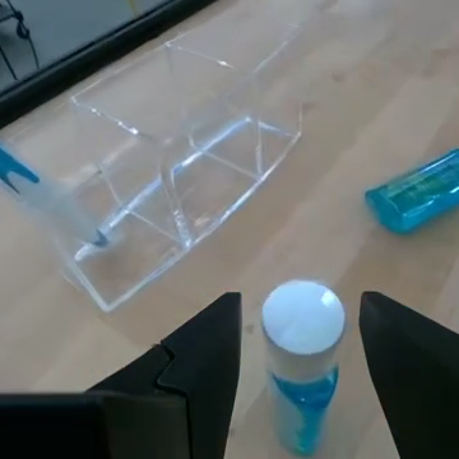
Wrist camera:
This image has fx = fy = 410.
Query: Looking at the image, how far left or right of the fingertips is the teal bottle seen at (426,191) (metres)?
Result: 0.082 metres right, approximately.
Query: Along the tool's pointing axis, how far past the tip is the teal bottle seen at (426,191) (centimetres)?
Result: 12.8 centimetres more.
